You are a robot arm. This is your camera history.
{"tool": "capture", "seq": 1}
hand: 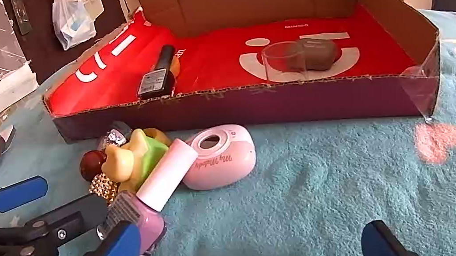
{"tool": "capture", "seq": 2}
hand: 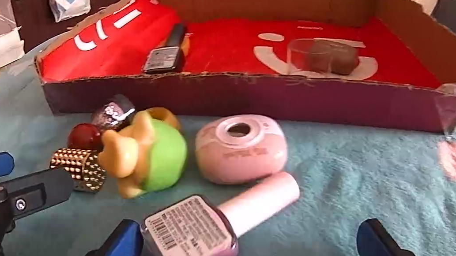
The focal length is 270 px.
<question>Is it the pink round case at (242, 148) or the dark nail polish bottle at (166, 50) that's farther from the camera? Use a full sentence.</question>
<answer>Between the dark nail polish bottle at (166, 50) and the pink round case at (242, 148), the one that lies farther from the camera is the dark nail polish bottle.</answer>
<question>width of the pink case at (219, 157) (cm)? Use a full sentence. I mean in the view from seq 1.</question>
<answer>A gripper closing on the pink case at (219, 157) needs an opening of about 3.9 centimetres.</answer>
